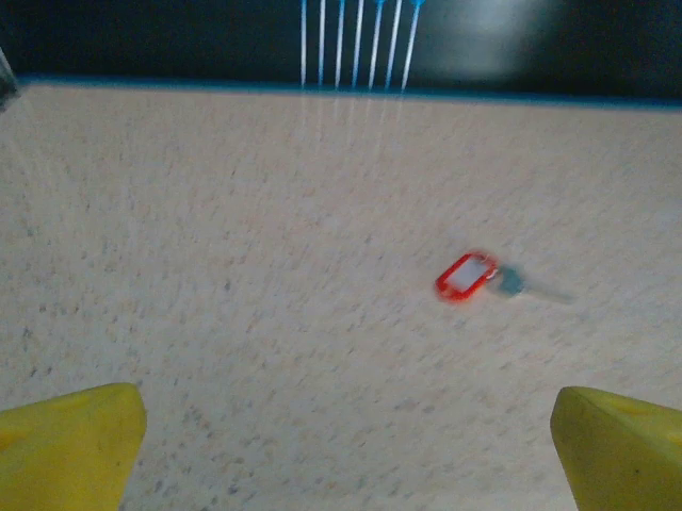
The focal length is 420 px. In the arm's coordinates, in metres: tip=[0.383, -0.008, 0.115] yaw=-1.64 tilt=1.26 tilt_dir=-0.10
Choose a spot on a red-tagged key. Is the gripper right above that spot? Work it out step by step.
Red-tagged key: at (466, 276)
Going straight down, the gripper lands: below the picture
Gap right in the picture: about 0.082 m
Gap up in the picture: about 0.133 m
Picture right, in the arm's axes = (cos(yaw), sin(yaw)) = (cos(-1.64), sin(-1.64)) = (-0.069, -0.998)
Picture up, in the arm's axes = (-sin(yaw), cos(yaw)) = (0.998, -0.069)
Move = gap right * picture right + gap up * picture up = 0.082 * (-0.069, -0.998) + 0.133 * (0.998, -0.069) = (0.127, -0.091) m
Target = tip + move = (0.383, -0.008) + (0.127, -0.091) = (0.510, -0.099) m
Length of the move = sqrt(0.127^2 + (-0.091)^2) = 0.156 m
Lined up (within 0.02 m)? 0.156 >= 0.02, so no
